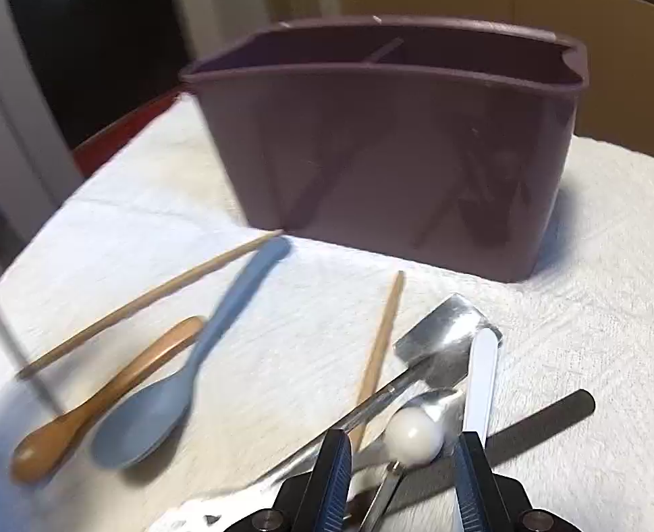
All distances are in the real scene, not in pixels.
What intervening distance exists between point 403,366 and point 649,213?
0.191 m

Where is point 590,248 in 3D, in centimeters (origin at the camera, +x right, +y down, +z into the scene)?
(14.3, -1.5, 19.6)

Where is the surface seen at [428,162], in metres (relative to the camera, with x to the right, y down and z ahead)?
(0.040, -0.043, 0.163)

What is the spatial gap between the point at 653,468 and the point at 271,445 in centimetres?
16.0

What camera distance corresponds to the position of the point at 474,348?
6.47 inches

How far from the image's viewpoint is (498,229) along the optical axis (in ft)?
0.559

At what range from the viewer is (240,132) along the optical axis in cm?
20.0

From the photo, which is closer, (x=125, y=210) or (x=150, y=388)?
(x=150, y=388)

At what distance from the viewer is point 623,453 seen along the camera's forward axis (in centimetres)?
12.1

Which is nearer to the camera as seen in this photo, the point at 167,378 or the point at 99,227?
the point at 167,378

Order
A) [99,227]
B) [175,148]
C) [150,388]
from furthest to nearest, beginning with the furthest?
[175,148], [99,227], [150,388]

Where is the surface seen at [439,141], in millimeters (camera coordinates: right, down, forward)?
(42, -50, 153)

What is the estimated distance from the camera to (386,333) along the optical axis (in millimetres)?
185

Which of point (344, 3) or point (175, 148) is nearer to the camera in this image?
point (175, 148)

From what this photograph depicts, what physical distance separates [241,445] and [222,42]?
235.9cm

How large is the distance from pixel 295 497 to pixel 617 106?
69.7cm

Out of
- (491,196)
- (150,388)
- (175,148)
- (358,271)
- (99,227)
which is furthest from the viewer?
(175,148)

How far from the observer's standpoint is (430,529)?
0.402 feet

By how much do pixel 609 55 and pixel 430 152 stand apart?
56.6 centimetres

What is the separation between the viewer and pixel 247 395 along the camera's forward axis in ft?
0.581

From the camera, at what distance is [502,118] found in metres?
0.132

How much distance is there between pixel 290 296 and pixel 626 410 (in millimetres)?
168

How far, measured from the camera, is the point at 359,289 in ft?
0.675
